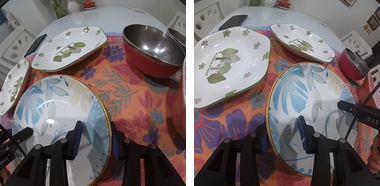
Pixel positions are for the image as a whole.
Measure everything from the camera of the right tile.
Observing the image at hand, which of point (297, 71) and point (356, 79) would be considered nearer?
point (297, 71)

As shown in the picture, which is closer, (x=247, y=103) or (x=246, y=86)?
(x=246, y=86)

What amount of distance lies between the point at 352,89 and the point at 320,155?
27.3cm

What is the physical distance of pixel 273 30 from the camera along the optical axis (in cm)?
17.1

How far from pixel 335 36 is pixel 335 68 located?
521 millimetres

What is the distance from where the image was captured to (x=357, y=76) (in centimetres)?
20.4

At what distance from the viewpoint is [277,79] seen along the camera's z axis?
4.38 inches

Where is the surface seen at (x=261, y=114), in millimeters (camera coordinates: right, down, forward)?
(-37, 31, 120)

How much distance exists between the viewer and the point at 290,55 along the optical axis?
7.42 inches

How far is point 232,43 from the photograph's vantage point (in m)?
0.147

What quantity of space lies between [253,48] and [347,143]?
0.207 m

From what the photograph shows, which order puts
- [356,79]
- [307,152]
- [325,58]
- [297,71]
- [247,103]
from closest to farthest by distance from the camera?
[307,152]
[247,103]
[297,71]
[325,58]
[356,79]

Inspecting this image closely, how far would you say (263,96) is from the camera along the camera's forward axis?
5.19 inches

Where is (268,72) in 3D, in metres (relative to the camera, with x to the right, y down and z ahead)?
(-0.033, -0.038, 0.153)

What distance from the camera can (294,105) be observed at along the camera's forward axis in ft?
0.432

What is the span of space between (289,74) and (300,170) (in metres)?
0.136
